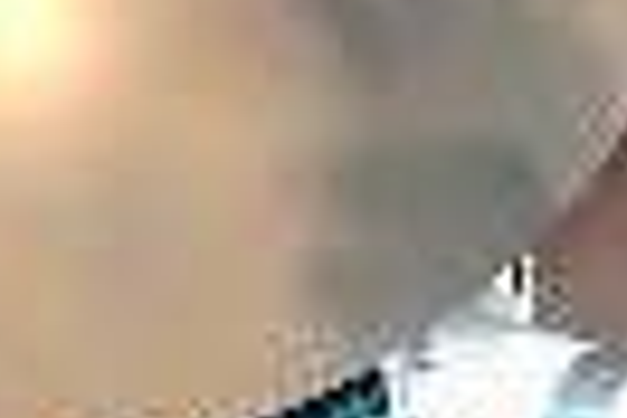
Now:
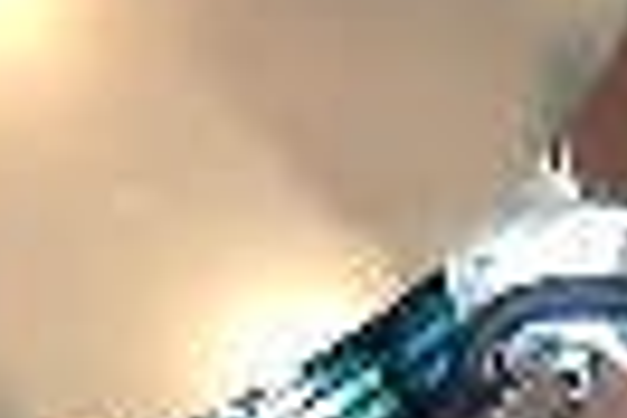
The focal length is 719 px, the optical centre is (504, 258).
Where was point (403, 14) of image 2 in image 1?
[390, 109]
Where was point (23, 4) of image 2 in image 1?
[23, 21]
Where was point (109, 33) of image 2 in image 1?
[100, 68]
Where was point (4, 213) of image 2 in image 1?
out of view
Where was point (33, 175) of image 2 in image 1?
out of view
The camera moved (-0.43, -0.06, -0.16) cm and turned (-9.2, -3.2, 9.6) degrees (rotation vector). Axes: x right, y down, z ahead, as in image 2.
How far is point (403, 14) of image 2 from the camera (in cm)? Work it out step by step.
Match in image 1: (390, 109)
Lens distortion: too large to triangulate
Depth ~ 34.7 cm
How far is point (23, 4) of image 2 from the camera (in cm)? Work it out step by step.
Match in image 1: (23, 21)
Lens distortion: too large to triangulate
Depth ~ 23.1 cm
